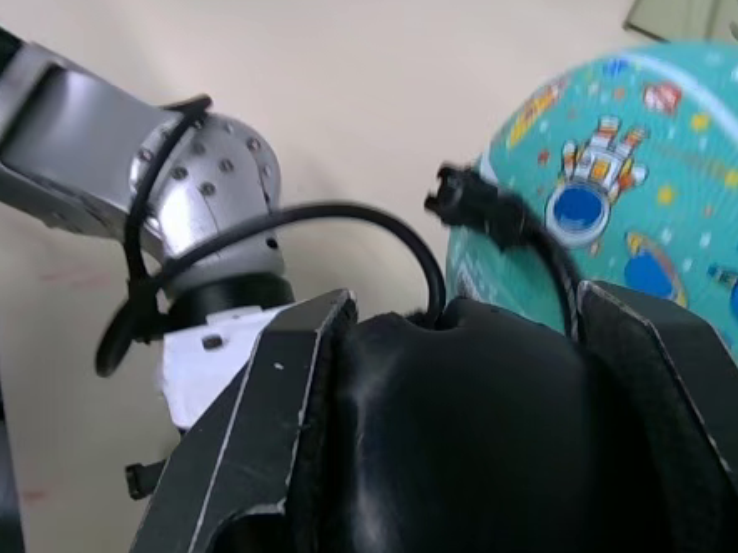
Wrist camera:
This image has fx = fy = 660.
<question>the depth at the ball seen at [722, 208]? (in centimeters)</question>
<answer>18.2 cm</answer>
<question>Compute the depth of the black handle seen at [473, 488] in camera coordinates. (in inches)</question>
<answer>2.7 in</answer>
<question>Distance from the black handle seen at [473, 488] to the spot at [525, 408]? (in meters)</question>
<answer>0.011 m</answer>
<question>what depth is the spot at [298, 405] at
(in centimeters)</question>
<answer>7.0 cm</answer>
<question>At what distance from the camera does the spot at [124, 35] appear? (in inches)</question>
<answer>19.7 in</answer>
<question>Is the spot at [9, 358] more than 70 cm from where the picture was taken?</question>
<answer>no</answer>
